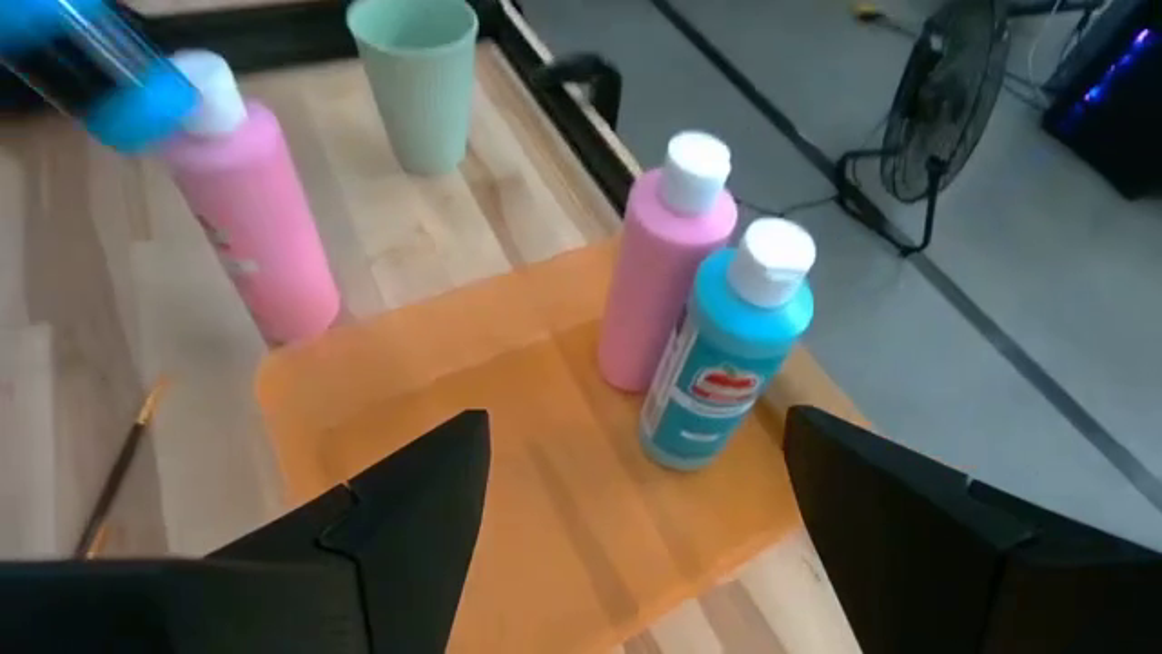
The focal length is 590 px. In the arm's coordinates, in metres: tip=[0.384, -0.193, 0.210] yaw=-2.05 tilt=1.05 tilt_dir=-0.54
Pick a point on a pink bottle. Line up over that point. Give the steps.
Pink bottle: at (663, 273)
Spot straight below the gripper: below the picture
Gap right in the picture ~ 0.031 m
Gap up in the picture ~ 0.133 m
Picture right, in the arm's axes = (cos(yaw), sin(yaw)) = (cos(-2.05), sin(-2.05)) = (-0.461, -0.887)
Picture up, in the arm's axes = (-sin(yaw), cos(yaw)) = (0.887, -0.461)
Move = gap right * picture right + gap up * picture up = 0.031 * (-0.461, -0.887) + 0.133 * (0.887, -0.461) = (0.104, -0.089) m
Target = tip + move = (0.384, -0.193) + (0.104, -0.089) = (0.488, -0.282) m
Length of the move = sqrt(0.104**2 + (-0.089)**2) = 0.137 m
Lined up before the move (within 0.02 m)? 0.137 >= 0.02, so no
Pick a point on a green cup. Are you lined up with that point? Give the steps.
Green cup: at (418, 82)
Spot straight below the gripper: below the picture
Gap right in the picture ~ -0.113 m
Gap up in the picture ~ 0.306 m
Picture right, in the arm's axes = (cos(yaw), sin(yaw)) = (cos(-2.05), sin(-2.05)) = (-0.461, -0.887)
Picture up, in the arm's axes = (-sin(yaw), cos(yaw)) = (0.887, -0.461)
Move = gap right * picture right + gap up * picture up = -0.113 * (-0.461, -0.887) + 0.306 * (0.887, -0.461) = (0.324, -0.041) m
Target = tip + move = (0.384, -0.193) + (0.324, -0.041) = (0.708, -0.234) m
Length of the move = sqrt(0.324**2 + (-0.041)**2) = 0.327 m
Lined up (within 0.02 m)? 0.327 >= 0.02, so no
